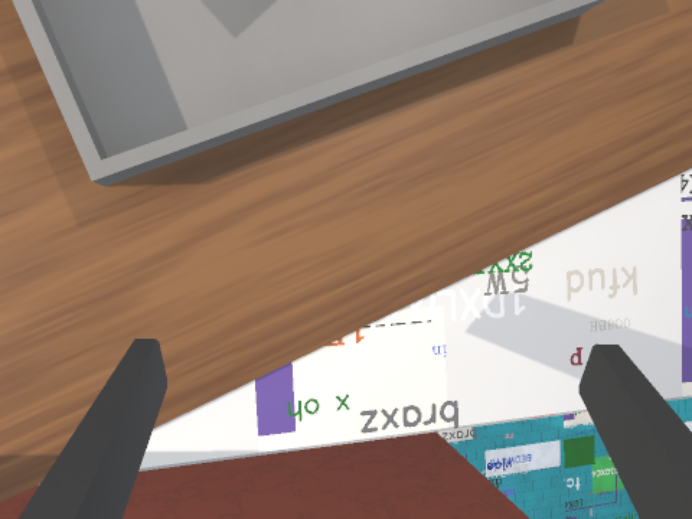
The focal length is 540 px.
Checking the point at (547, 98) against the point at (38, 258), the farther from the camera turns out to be the point at (547, 98).
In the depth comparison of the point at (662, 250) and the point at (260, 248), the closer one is the point at (260, 248).
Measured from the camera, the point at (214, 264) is 196 mm away.
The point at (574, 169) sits 229 mm from the camera.
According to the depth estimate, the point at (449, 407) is 224 mm from the camera.
